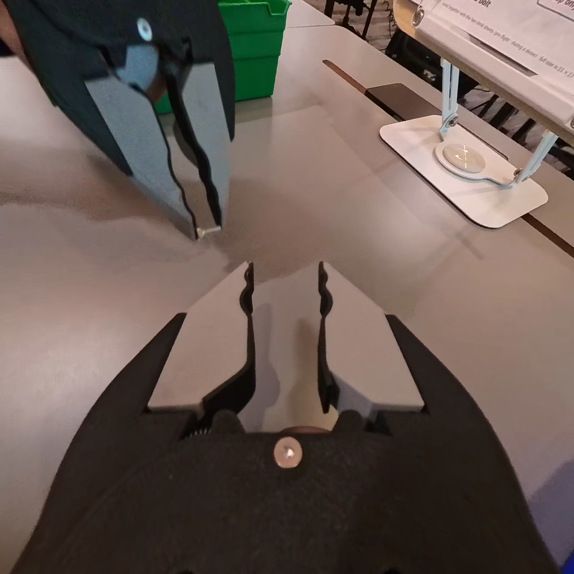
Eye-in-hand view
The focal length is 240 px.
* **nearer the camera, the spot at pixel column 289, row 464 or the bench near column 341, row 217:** the spot at pixel column 289, row 464
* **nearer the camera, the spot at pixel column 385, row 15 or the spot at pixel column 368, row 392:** the spot at pixel column 368, row 392
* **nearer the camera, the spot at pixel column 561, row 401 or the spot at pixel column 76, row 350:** the spot at pixel column 76, row 350
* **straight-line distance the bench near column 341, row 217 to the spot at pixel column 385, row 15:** 4638 millimeters
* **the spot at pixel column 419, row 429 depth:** 58 millimeters
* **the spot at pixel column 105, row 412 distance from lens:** 60 millimeters
